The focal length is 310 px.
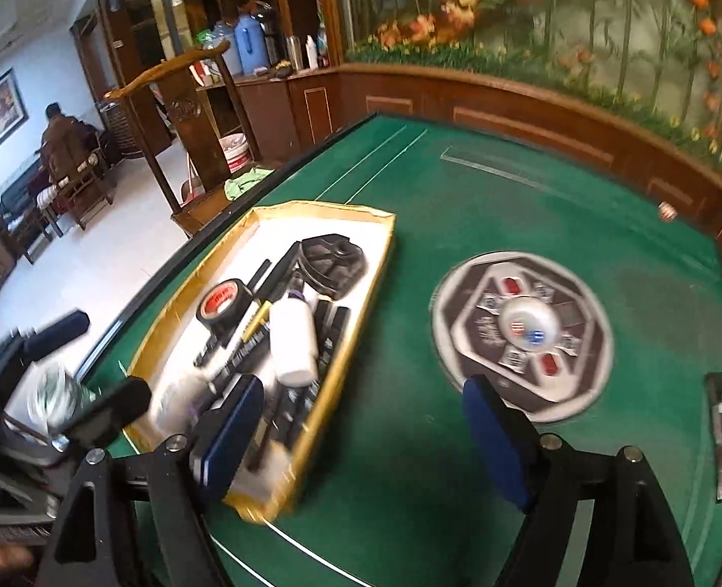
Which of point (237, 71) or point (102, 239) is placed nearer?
point (237, 71)

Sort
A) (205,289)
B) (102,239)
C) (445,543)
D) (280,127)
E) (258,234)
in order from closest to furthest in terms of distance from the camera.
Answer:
1. (445,543)
2. (205,289)
3. (258,234)
4. (280,127)
5. (102,239)

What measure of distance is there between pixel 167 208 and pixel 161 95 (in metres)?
1.456

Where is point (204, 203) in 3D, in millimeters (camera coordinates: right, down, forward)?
(-534, -307, 939)

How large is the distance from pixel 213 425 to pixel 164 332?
0.239 m

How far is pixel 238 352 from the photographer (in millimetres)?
245

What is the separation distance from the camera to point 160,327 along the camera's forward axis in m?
0.260

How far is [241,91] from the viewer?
129.4 cm

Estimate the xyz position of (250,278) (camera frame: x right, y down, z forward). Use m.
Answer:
(-0.121, -0.016, 0.326)

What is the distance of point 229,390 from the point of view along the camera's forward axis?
0.734 feet

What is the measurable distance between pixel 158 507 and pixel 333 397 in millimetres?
166

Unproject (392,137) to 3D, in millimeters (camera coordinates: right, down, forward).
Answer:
(58, -291, 529)

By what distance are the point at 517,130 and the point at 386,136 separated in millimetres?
797

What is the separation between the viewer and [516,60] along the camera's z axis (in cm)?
82.9

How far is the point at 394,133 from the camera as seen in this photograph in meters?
0.543

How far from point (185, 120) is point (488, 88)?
108.4 cm

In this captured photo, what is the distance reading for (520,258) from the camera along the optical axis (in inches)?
12.51

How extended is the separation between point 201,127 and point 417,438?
1.083 metres

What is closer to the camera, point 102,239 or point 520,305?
point 520,305

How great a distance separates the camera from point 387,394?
9.53 inches

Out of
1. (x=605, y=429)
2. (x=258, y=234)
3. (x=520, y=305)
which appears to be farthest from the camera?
(x=258, y=234)

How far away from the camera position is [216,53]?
2.409 feet

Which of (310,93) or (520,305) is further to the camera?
(310,93)
